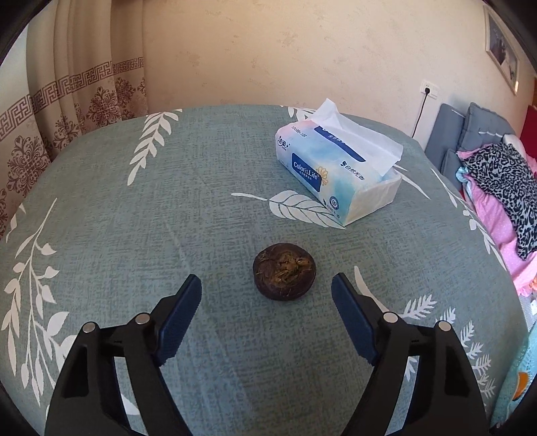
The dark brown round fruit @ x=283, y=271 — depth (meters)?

0.128m or so.

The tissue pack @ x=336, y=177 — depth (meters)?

0.168m or so.

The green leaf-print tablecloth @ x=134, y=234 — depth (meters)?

0.158m or so.

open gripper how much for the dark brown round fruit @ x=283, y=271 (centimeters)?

Just about 4.3cm.

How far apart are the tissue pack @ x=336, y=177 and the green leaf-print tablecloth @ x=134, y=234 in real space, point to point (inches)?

My estimate is 7.3in.

